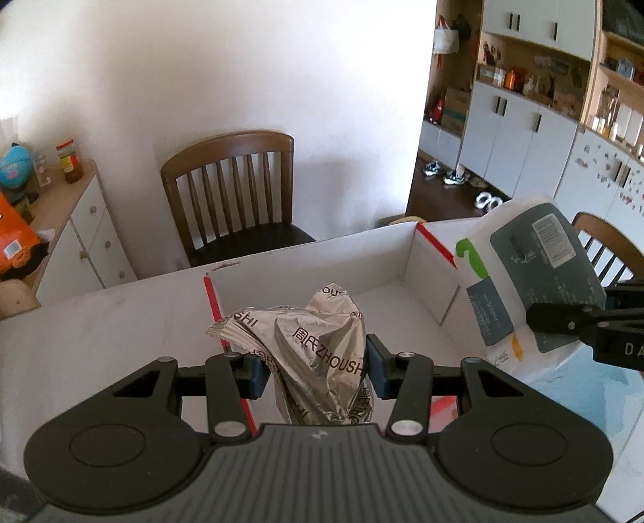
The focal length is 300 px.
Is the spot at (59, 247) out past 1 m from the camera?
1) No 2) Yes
1
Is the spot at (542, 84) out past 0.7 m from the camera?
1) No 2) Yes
2
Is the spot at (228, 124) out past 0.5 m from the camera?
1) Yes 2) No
1
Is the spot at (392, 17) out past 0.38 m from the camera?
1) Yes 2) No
1
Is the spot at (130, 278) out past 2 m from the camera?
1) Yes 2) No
2
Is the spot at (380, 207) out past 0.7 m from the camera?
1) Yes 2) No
1
